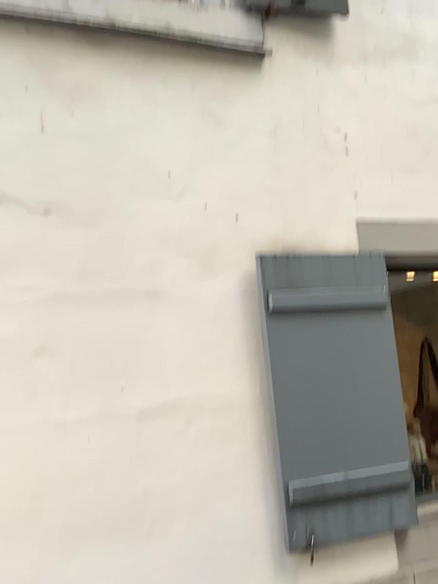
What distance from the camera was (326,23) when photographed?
3.88 meters

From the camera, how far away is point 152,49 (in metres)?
3.37

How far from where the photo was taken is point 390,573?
11.7 feet

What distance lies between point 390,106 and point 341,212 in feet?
2.26

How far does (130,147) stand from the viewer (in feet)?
10.7

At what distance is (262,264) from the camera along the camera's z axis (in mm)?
3412

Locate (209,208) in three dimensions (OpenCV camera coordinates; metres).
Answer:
(-0.04, -0.35, 3.39)

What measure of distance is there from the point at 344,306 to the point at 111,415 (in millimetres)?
1177

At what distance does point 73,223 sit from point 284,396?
1118mm

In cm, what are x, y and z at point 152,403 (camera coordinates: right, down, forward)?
(-26, 44, 314)

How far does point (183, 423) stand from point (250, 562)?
613 mm

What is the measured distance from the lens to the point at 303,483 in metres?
3.34

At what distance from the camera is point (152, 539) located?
3036 millimetres

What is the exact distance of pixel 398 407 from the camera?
3659 mm

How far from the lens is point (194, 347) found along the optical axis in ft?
10.7

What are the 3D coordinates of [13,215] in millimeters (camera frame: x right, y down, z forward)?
(-770, -286, 2968)
